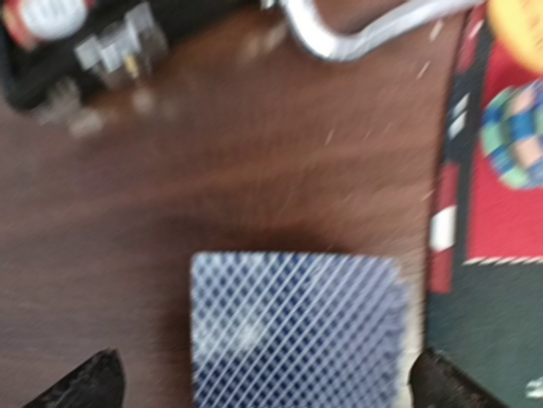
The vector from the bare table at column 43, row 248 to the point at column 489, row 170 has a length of one hundred seventy-seven millimetres.
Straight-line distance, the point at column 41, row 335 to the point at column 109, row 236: fifty-six millimetres.
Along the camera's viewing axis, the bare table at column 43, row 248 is one hundred twenty-two millimetres out.
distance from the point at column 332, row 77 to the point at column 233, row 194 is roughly fifty-six millimetres
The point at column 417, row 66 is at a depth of one hundred twenty-two millimetres.
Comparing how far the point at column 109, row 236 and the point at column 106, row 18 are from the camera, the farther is the point at column 109, row 236.
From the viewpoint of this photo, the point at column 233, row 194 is one hundred twenty-one millimetres away.
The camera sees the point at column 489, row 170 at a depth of one hundred seventeen millimetres.
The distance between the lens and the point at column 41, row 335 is one hundred twenty millimetres.
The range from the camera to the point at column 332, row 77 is one hundred twenty-three millimetres.
